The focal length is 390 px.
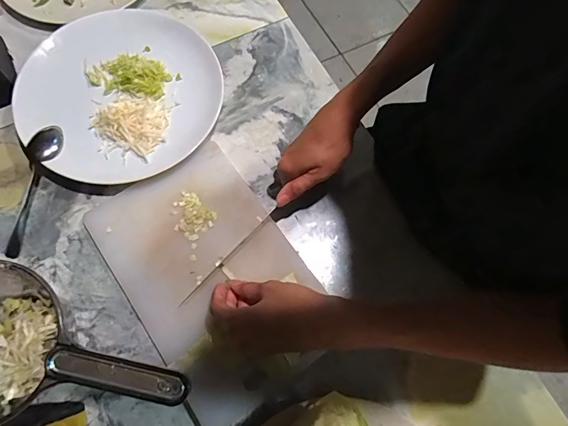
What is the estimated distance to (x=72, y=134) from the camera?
19.41 inches

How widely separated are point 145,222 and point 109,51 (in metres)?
0.26

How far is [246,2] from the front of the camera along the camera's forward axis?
23.46 inches

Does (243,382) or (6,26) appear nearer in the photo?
(243,382)

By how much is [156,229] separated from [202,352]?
153mm

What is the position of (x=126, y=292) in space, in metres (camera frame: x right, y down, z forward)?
(-0.182, 0.092, 0.430)

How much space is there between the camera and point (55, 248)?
445 mm

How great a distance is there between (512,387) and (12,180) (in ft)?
2.09

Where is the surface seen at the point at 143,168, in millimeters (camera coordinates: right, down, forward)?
(-175, -55, 470)

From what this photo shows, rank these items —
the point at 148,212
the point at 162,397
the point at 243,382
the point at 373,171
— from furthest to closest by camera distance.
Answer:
the point at 373,171 > the point at 148,212 > the point at 243,382 > the point at 162,397

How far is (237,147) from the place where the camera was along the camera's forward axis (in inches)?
20.16

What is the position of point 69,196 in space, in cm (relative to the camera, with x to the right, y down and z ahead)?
(-27.1, -2.1, 47.0)

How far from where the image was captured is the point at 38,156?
45.5 centimetres

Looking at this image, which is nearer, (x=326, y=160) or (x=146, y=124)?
(x=326, y=160)

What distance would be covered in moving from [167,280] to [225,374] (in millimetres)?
124

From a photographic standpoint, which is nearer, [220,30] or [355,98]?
[355,98]

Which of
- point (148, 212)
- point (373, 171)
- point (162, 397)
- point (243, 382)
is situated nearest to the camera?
point (162, 397)

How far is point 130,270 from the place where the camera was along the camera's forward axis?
0.44 metres

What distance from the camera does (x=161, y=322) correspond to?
422 millimetres

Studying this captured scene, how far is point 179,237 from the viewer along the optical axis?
0.46 metres

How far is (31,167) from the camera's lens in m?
0.46

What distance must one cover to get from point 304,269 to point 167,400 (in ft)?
0.67

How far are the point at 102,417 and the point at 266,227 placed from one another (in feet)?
0.89
